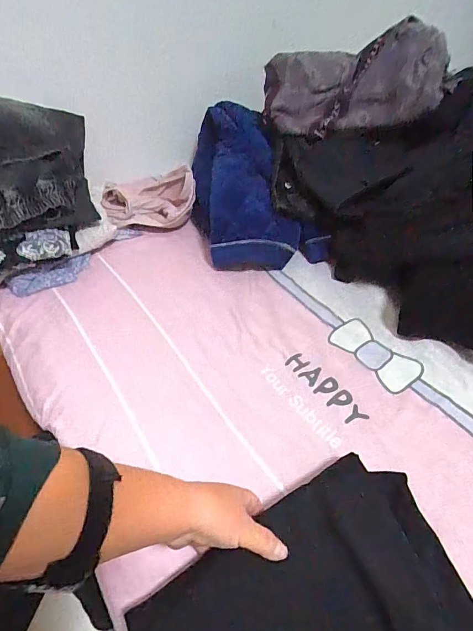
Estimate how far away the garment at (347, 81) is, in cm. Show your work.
Opposite edges: (263, 111), (450, 58)
Actual span ≈ 36.9 cm
Span in the image = √((450 − 263)² + (111 − 58)²) = 194 px
Focal length ≈ 410 px
Distance = focal length × actual span ÷ span in the image = 410 × 36.9 ÷ 194 = 78.0 cm
